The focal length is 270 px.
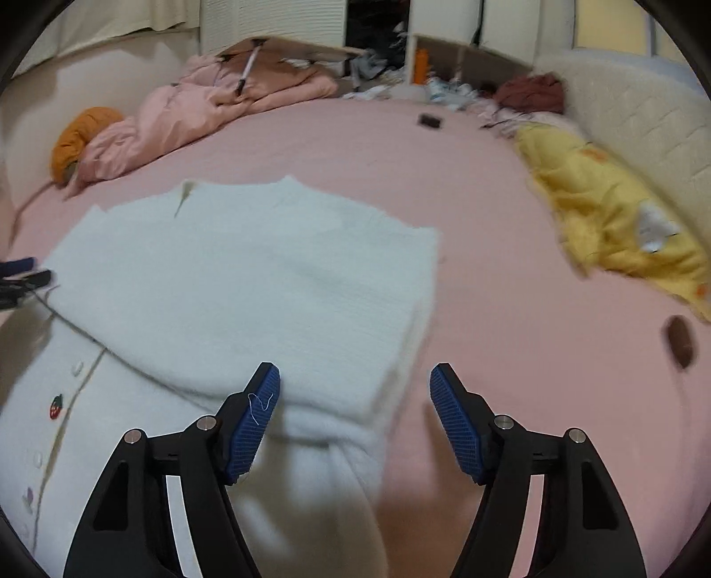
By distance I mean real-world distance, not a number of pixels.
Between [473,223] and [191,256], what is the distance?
0.284m

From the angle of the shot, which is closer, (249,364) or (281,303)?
(249,364)

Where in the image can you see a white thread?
(259, 405)

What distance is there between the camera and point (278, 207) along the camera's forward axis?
258 millimetres

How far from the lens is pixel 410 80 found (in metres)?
1.052

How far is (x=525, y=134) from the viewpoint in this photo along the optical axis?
50.6cm

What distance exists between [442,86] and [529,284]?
1388 mm

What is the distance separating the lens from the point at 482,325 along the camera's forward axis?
0.596ft

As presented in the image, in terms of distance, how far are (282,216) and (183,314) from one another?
0.136m

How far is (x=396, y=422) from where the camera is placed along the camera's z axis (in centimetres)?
13.5

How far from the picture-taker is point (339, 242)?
201 mm

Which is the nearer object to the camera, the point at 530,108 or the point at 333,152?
the point at 333,152

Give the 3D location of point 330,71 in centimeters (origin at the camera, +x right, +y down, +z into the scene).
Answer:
(-11.2, -112.9, 101.3)

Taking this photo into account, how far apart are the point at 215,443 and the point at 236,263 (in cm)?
14.2

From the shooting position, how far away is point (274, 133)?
0.523m

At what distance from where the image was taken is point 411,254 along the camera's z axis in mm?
191

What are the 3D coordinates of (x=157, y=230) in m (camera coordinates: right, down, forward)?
(-0.202, -0.070, 0.224)

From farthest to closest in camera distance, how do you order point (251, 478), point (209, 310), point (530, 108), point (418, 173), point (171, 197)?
point (530, 108) → point (418, 173) → point (171, 197) → point (209, 310) → point (251, 478)
